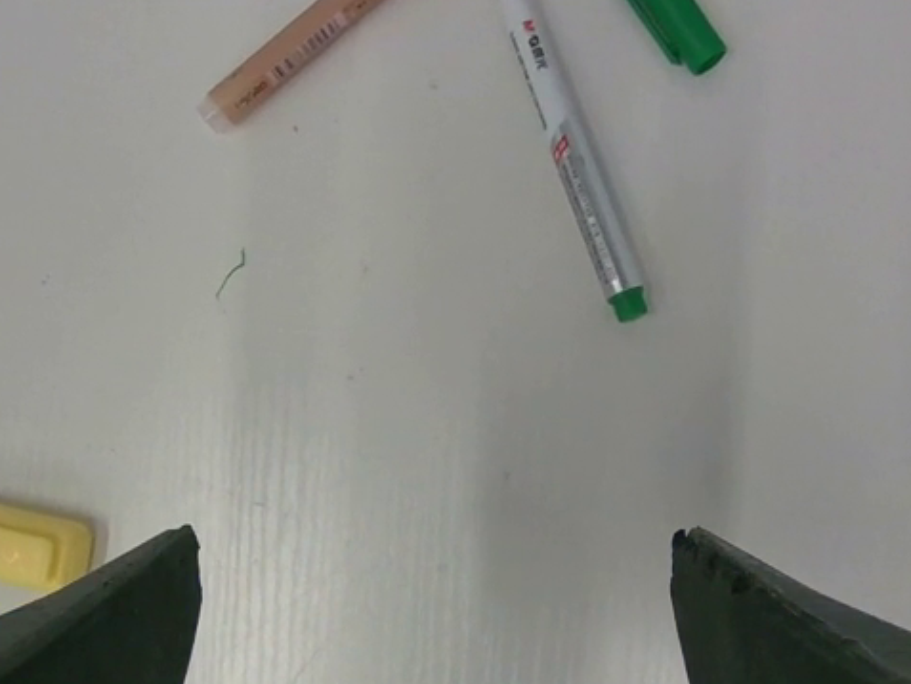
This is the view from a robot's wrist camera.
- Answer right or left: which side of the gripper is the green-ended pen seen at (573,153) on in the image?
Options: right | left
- right
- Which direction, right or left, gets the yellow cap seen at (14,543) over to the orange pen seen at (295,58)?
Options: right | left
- right
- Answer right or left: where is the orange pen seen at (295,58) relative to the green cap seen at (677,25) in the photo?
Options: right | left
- left
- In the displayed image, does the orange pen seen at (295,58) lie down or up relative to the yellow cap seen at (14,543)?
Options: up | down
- up
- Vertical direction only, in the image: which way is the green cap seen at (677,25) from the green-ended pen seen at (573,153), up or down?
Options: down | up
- up
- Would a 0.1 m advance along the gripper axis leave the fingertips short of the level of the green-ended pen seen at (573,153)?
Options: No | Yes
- Yes
